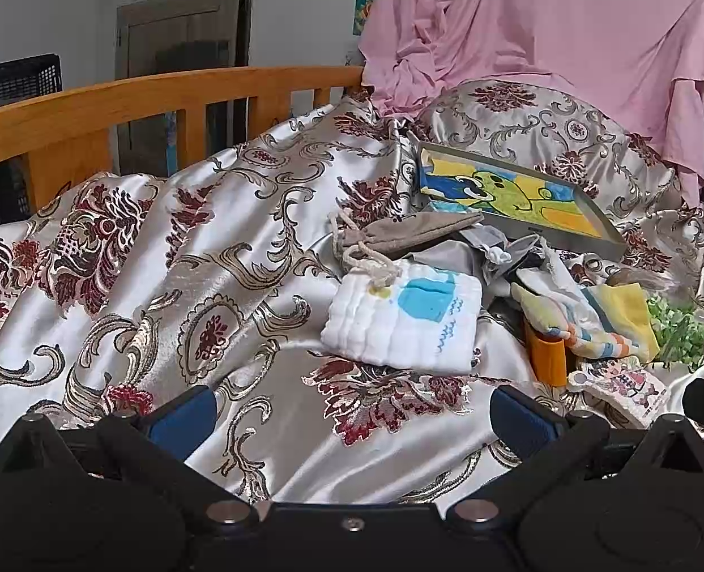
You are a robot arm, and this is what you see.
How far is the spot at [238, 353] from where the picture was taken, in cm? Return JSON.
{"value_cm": 32.7}

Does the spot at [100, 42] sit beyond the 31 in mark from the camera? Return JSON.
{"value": true}

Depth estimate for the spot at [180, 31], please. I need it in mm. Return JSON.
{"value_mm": 1622}

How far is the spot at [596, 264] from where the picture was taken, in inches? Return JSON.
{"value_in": 23.5}

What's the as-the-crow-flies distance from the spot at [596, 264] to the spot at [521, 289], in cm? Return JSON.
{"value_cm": 30.7}

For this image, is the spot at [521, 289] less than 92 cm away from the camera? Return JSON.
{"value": true}

